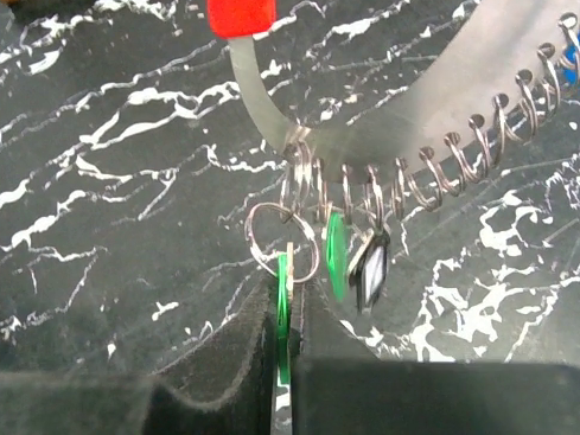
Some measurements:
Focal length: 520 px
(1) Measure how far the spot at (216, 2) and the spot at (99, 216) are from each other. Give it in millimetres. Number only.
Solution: 222
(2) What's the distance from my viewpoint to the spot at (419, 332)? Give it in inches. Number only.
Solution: 10.8
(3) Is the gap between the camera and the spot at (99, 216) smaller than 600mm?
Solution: yes
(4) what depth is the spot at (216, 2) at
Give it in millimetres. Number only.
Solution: 134
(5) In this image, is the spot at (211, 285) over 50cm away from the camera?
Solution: no
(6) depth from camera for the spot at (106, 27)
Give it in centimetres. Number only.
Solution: 40.4
